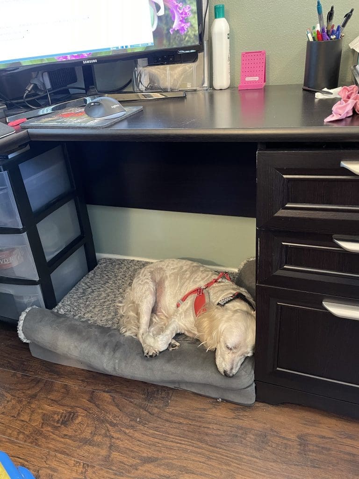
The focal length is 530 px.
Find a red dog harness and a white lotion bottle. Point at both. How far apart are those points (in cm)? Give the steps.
Red dog harness: at (201, 293), depth ≈ 130.2 cm
White lotion bottle: at (220, 48), depth ≈ 128.9 cm
Offset in the image plane ≈ 59.9 cm
Depth offset = 130.2 - 128.9 = 1.3 cm
Total distance = √(offset in the image plane² + depth offset²) = √(59.9² + 1.3²) = 59.9 cm
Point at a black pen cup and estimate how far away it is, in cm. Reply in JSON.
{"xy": [322, 64], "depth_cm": 116.6}
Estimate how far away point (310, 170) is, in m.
0.952
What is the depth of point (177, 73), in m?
1.334
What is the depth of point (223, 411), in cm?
123.2
